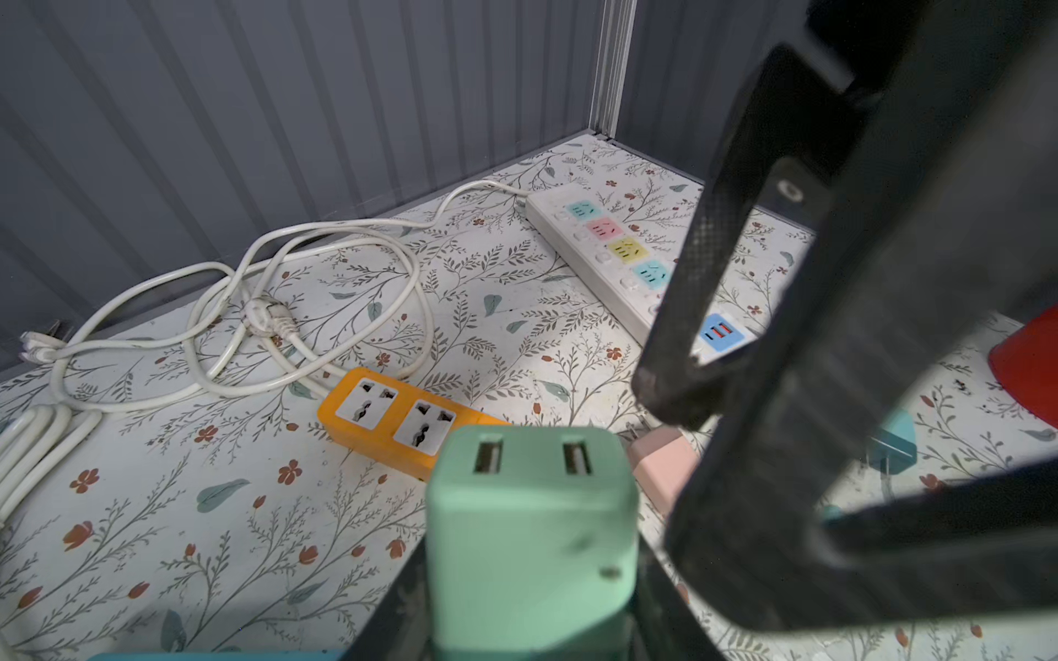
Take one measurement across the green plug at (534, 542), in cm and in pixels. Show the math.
Actual size ≈ 3.9 cm
Endpoints: (425, 542), (638, 542)
Size in the image = 638 − 425 = 213 px
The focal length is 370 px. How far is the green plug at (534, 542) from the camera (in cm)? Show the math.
Distance = focal length × actual size ÷ size in the image = 370 × 3.9 ÷ 213 = 6.8 cm
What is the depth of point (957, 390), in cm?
33.1
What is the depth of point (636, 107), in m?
0.673
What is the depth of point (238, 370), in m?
0.328
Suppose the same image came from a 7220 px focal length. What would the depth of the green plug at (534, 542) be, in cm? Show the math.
Distance = focal length × actual size ÷ size in the image = 7220 × 3.9 ÷ 213 = 132.2 cm
